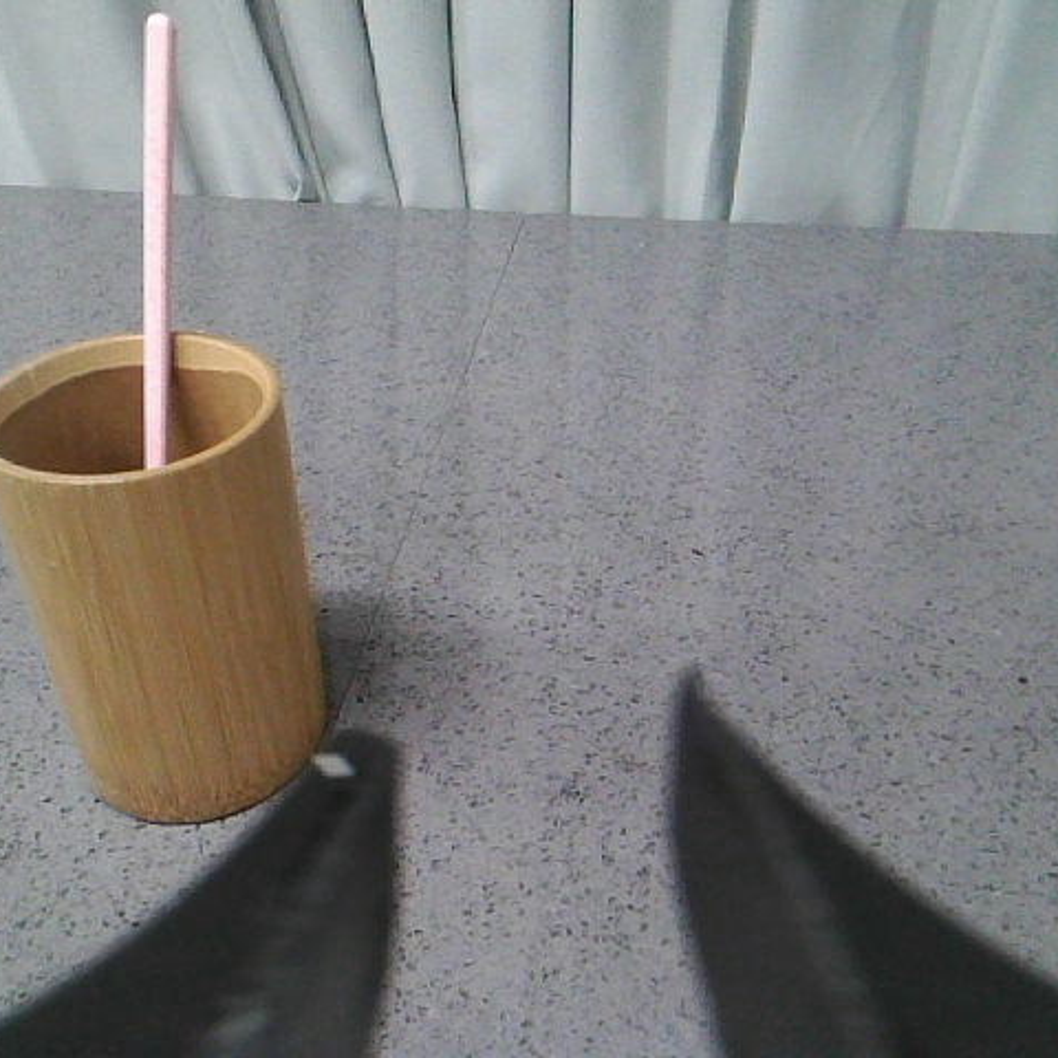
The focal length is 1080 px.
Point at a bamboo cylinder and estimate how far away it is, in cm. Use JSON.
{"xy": [164, 574], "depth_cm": 28.4}
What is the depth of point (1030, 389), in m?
0.550
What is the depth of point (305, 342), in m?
0.599
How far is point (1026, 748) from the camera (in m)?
0.361
